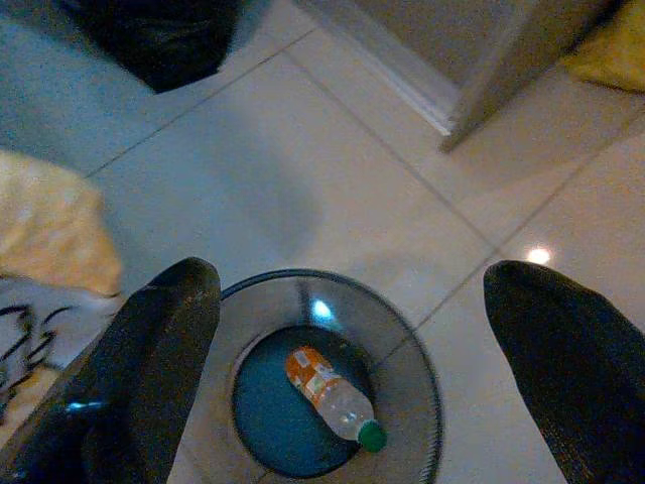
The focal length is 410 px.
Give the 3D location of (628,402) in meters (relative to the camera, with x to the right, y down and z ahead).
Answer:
(0.045, 0.024, 0.060)

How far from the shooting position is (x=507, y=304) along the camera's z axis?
9.2 centimetres

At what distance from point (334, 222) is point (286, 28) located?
18.18 inches

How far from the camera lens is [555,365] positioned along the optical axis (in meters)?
0.076

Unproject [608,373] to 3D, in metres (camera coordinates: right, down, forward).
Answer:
(0.044, 0.020, 0.062)

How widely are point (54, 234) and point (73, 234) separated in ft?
0.042

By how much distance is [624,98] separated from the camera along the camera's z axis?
2.836ft

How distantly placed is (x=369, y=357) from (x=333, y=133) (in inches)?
17.31

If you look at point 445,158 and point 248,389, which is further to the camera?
point 445,158

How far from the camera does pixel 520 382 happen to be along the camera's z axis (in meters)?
0.090

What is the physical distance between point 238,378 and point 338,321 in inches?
7.07

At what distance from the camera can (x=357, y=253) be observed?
715 mm

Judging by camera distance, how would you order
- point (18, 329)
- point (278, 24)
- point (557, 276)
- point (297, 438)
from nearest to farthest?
1. point (557, 276)
2. point (18, 329)
3. point (297, 438)
4. point (278, 24)

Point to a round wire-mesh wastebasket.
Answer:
(412, 377)

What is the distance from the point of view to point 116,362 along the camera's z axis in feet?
0.201

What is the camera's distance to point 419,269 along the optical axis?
71.1 cm

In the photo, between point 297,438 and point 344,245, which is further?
point 344,245

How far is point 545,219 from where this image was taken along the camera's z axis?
76.1 cm
